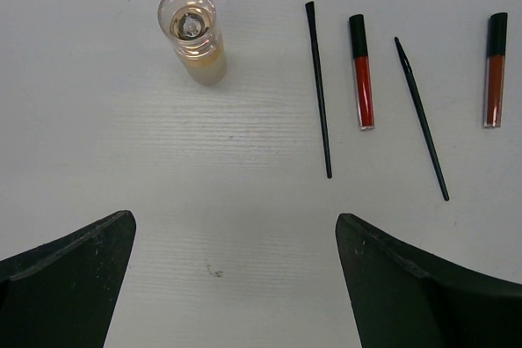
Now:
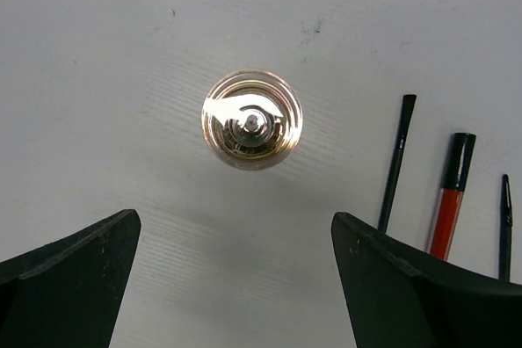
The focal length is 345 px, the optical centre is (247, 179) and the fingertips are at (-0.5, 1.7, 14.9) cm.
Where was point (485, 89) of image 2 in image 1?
out of view
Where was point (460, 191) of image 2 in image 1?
[366, 56]
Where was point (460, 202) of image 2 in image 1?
[368, 64]
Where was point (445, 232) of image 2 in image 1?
[365, 89]
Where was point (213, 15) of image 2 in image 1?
out of view
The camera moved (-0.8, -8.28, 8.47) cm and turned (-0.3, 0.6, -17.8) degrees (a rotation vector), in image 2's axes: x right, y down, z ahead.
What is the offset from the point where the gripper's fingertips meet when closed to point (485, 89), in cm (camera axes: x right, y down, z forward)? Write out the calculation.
Same point in image 1: out of view, so can't triangulate
Depth ≈ 23.0 cm
Right of the camera ≈ 16.1 cm
Down from the camera ≈ -6.2 cm
From the fingertips = (right, down, depth) - fingertips = (16.1, -6.2, 23.0) - (-0.5, 1.7, 14.9) = (16.6, -7.9, 8.1) cm
Between the fingers? no
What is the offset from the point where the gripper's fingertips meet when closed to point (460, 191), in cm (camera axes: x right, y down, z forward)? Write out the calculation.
Same point in image 1: (366, 56)
Lens distortion: small
With the camera's turn undone = (366, 56) rotated by (0.3, -0.6, 17.8) degrees = (394, 96)
Shift in y = 96 - 191 = -95 px
Pixels from centre = 96 - 179 = -83 px
Depth = (focal length * move down - pixels from centre * move ahead) / shift = (345 * (-8.28) - (-83) * 8.47) / (-95) = (-2856.6 - (-703.01)) / (-95) = -2153.59 / (-95) = 22.7 cm
Right of the camera ≈ 14.3 cm
Down from the camera ≈ 0.7 cm
From the fingertips = (right, down, depth) - fingertips = (14.3, 0.7, 22.7) - (-0.5, 1.7, 14.9) = (14.8, -1.0, 7.8) cm
Between the fingers? no
